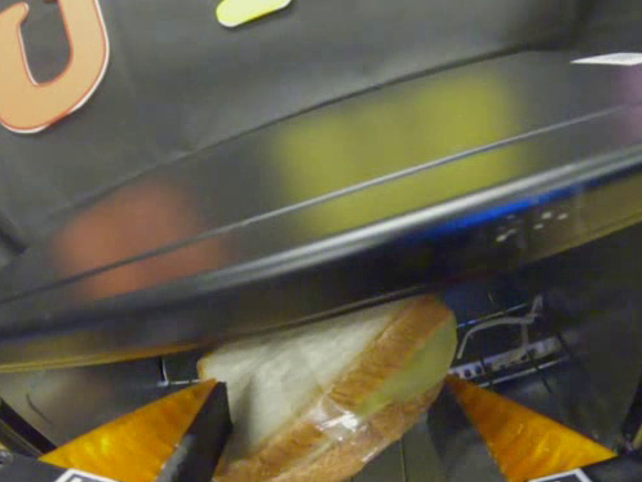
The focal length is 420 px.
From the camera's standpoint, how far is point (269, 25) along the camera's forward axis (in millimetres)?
471

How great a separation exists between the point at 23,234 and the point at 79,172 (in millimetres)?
183

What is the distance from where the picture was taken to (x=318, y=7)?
1.500 ft

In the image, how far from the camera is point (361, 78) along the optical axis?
0.481 m

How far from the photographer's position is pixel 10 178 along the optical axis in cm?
56.4

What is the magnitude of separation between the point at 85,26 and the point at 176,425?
652 millimetres

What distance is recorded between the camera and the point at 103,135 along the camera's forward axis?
1.751ft

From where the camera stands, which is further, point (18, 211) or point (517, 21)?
point (18, 211)

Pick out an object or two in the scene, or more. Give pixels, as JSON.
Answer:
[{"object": "plastic-wrapped sandwich", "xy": [330, 390]}]

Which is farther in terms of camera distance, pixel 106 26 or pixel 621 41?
pixel 106 26

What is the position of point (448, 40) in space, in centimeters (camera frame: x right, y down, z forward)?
(15.6, -28.2, 44.9)

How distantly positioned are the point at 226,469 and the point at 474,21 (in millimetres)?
556

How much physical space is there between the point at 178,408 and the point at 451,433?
0.292 ft

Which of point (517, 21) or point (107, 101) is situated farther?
point (107, 101)

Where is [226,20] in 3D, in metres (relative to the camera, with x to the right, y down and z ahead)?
(-0.125, -0.330, 0.473)

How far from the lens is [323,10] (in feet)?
1.503

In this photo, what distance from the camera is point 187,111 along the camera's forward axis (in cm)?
51.6

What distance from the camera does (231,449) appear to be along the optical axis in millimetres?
128
